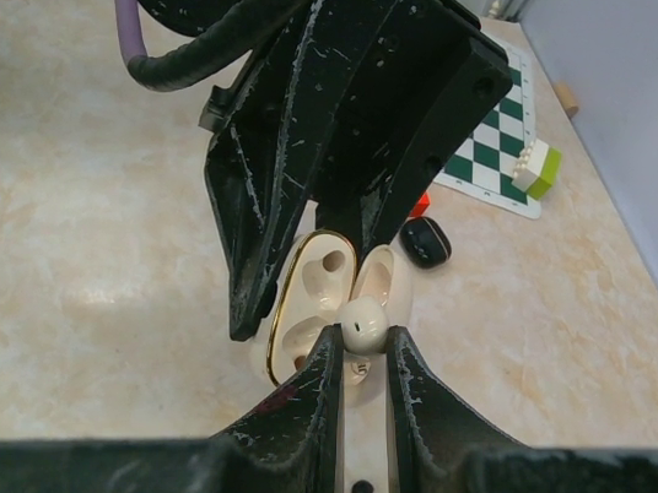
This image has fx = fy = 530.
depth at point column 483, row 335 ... 499 mm.
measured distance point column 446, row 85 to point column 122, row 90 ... 430 mm.
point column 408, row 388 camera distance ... 97 mm.
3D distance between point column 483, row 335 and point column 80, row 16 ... 508 mm.
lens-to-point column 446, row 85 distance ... 178 mm.
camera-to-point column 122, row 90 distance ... 527 mm.
